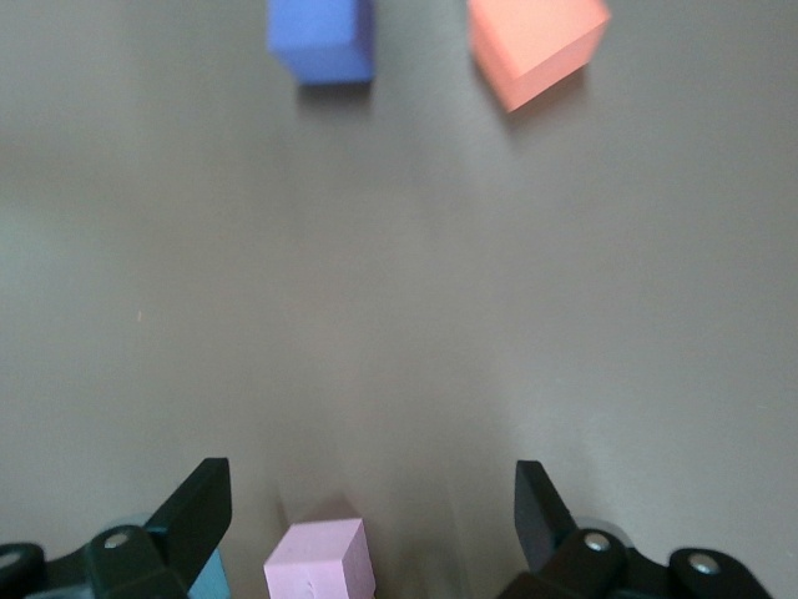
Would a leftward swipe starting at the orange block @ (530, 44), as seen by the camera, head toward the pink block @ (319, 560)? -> yes
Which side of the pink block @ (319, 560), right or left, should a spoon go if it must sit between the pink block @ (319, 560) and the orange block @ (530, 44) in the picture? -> right
